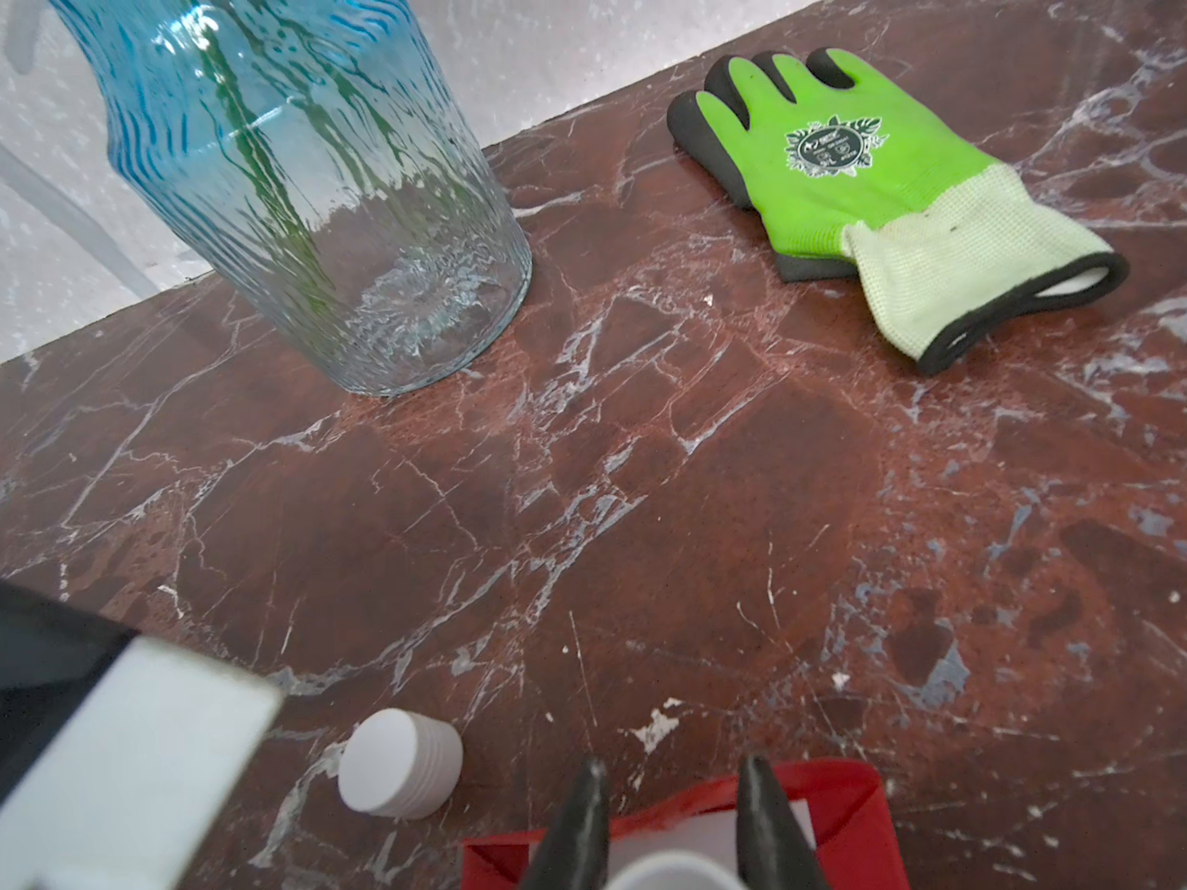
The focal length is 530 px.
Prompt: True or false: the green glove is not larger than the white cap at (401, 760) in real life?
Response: false

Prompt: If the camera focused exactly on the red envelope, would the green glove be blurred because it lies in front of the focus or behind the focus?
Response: behind the focus

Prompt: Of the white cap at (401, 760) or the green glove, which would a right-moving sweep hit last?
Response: the green glove

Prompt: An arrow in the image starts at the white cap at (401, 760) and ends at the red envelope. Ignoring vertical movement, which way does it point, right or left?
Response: right

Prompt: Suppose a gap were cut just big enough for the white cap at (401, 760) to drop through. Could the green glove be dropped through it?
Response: no

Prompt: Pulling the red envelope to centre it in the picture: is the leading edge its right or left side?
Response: left

